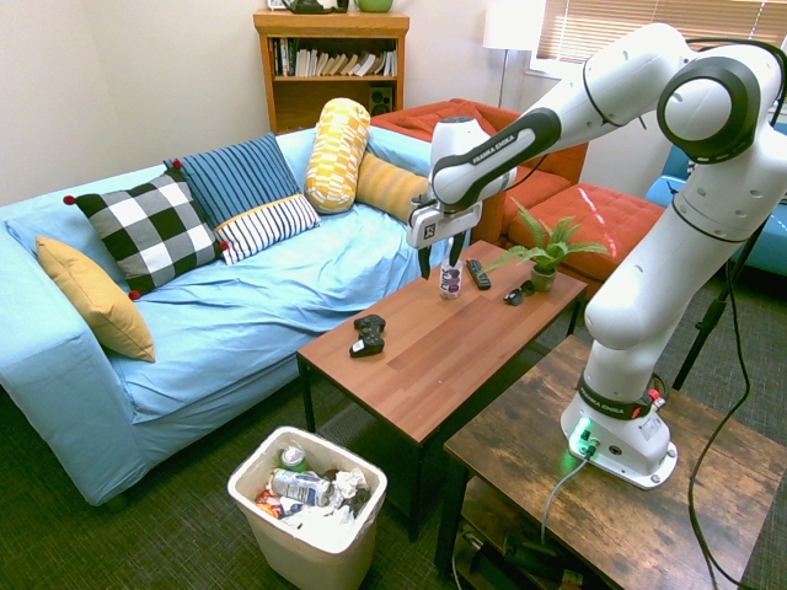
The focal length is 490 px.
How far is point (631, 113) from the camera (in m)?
0.688
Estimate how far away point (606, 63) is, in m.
0.663
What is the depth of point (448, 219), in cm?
104.3
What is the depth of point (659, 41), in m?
0.620
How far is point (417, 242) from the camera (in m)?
1.009
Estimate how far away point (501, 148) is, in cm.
77.1
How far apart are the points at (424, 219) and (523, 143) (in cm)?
28.7
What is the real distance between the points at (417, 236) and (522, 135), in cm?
31.9
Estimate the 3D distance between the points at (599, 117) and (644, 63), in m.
0.088
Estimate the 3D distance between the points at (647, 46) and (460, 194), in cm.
33.5
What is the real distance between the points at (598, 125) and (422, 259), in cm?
47.0
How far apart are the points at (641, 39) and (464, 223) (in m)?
0.508
